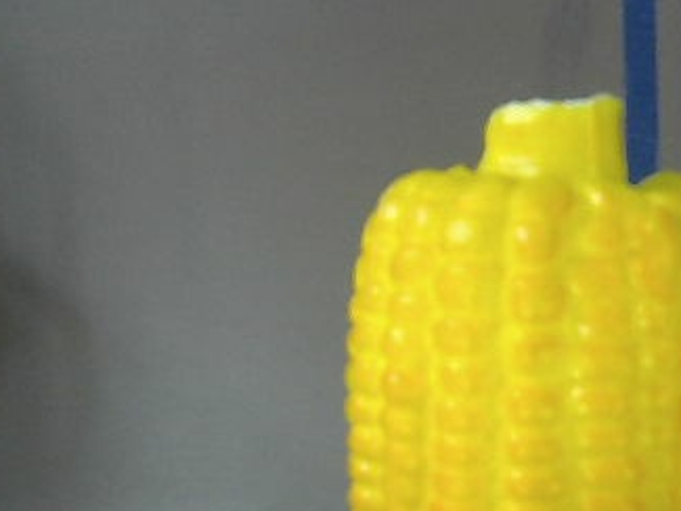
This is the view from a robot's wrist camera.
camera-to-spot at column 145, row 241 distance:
31.6 cm
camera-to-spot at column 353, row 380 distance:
12.3 cm
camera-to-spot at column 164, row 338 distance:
31.5 cm
